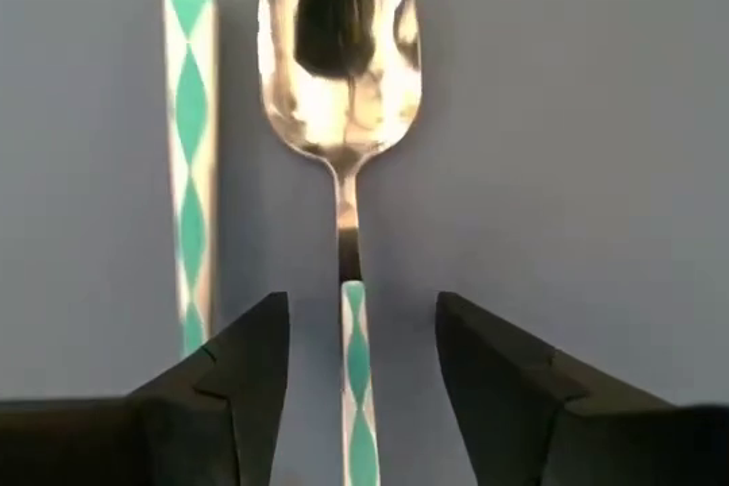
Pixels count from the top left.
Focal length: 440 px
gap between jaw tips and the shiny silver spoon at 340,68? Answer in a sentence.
It measures 0.060 metres.
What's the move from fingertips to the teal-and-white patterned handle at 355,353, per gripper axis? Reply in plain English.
0.003 metres to the left, 0.010 metres down and 0.001 metres back, relative to the hand.
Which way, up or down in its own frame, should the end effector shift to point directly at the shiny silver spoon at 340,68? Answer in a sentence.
For pointing at the shiny silver spoon at 340,68, the required vertical shift in the gripper's own frame is up.
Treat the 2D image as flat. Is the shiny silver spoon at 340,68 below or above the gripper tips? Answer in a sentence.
In the 2D image, the shiny silver spoon at 340,68 is above the gripper tips.
